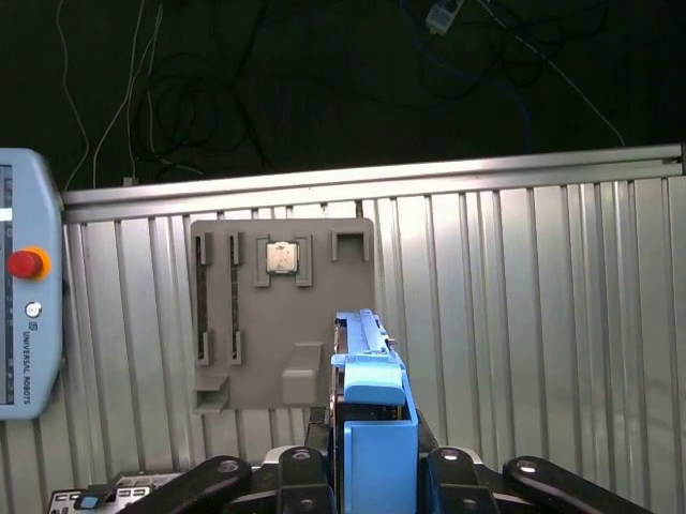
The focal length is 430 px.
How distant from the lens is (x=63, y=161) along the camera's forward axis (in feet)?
4.327

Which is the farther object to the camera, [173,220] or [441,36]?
[441,36]

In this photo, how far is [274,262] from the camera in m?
0.471

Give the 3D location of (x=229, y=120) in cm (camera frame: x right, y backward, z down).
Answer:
(-35.3, -131.9, -44.5)

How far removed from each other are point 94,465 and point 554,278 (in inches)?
23.14

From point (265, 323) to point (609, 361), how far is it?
41.0cm

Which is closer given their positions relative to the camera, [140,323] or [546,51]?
[140,323]

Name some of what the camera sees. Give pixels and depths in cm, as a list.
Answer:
- teach pendant (21, 322): 45.4 cm
- disk (370, 369): 12.5 cm
- ribbed metal table (515, 322): 49.8 cm
- grey fixture plate (281, 311): 48.4 cm

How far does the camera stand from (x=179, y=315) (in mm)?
492

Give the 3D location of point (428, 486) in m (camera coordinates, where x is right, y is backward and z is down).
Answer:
(0.022, -0.108, 0.058)

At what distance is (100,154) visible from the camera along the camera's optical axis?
1.319 meters

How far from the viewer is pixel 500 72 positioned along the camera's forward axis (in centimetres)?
132.4

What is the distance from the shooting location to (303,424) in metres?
0.498

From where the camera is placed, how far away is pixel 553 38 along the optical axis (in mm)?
1320

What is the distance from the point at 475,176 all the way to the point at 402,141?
2.911 ft

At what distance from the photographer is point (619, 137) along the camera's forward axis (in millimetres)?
1346

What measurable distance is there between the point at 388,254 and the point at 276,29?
3.659 ft

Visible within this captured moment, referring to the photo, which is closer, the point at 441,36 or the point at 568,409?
the point at 568,409
